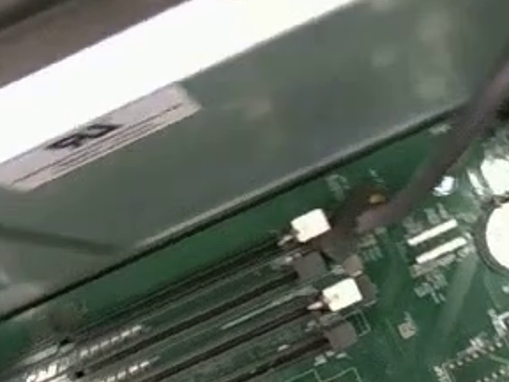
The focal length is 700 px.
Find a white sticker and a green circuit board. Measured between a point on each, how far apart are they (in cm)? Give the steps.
White sticker: pixel (131, 122), depth ≈ 9.9 cm
Green circuit board: pixel (485, 366), depth ≈ 20.4 cm
Gap across the image ≈ 9.1 cm
Depth gap = 20.4 − 9.9 = 10.5 cm
Total distance = √(gap across the image² + depth gap²) = √(9.1² + 10.5²) = 13.9 cm
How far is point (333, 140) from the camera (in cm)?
17.6
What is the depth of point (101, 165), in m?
0.111
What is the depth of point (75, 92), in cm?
5.7
